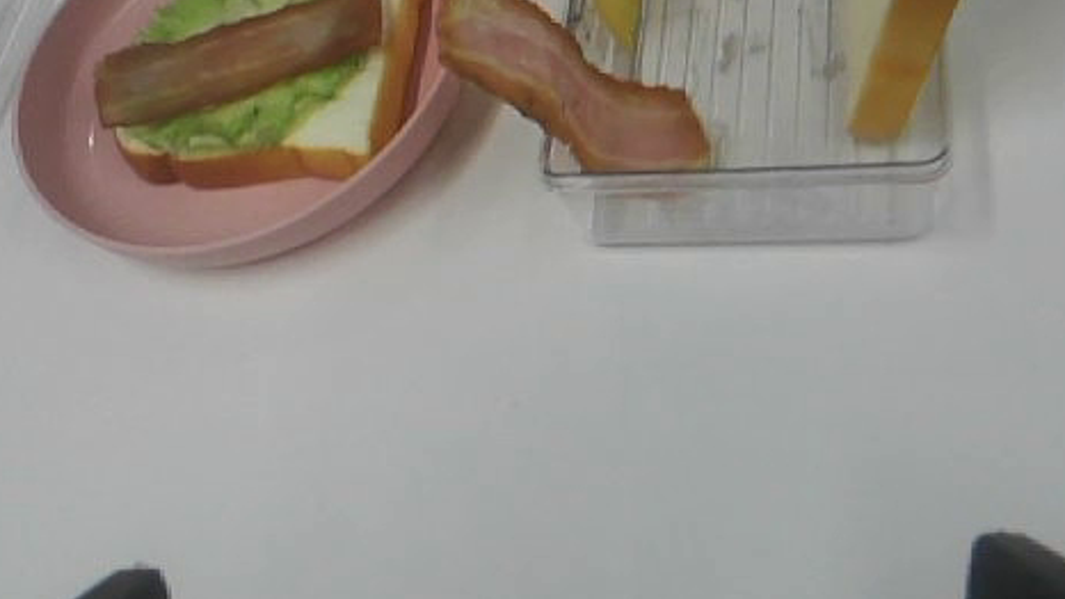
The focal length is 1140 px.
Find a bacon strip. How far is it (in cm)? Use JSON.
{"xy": [147, 83], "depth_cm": 46.8}
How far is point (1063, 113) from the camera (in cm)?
40.4
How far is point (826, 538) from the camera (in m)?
0.350
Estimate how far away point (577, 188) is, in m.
0.385
